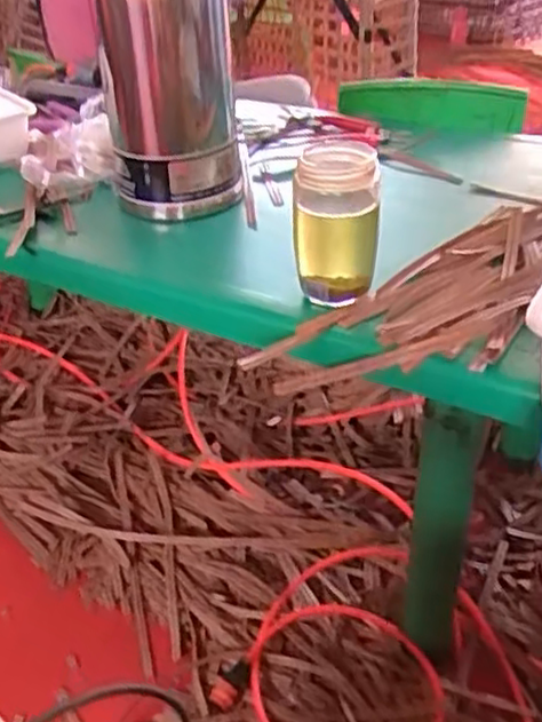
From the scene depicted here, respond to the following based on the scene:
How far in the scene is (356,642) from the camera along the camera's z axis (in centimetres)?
98.9

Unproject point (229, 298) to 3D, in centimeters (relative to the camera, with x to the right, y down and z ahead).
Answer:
(-4.1, -6.2, 78.1)

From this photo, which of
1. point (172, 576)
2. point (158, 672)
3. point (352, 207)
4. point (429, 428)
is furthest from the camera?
point (172, 576)

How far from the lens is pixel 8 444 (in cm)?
126.8

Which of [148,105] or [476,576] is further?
[476,576]

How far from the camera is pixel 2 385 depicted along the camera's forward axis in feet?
4.568

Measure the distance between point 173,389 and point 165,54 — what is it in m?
0.628

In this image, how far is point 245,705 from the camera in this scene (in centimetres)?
92.7

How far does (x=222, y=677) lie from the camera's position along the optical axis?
3.121 ft

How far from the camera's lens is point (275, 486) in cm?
120.2

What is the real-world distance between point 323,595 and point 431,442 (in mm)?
318

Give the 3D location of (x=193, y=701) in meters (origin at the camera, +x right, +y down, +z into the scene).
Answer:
(-0.089, 0.390, 0.926)

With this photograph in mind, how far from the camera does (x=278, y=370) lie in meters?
1.352

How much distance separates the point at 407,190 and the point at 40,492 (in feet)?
2.260

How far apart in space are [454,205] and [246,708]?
0.638 m

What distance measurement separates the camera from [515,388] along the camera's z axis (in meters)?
0.673

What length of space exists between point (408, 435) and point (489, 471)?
134 millimetres

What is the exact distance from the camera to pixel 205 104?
0.940 m

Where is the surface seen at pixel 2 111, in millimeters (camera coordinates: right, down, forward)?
(-352, -328, 1023)

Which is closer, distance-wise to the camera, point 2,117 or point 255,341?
point 255,341

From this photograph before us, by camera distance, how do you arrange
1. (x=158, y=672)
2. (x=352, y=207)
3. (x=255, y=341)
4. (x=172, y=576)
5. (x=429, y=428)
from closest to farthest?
(x=352, y=207)
(x=255, y=341)
(x=429, y=428)
(x=158, y=672)
(x=172, y=576)

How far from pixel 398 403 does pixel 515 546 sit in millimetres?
271

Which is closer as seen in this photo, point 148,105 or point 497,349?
point 497,349
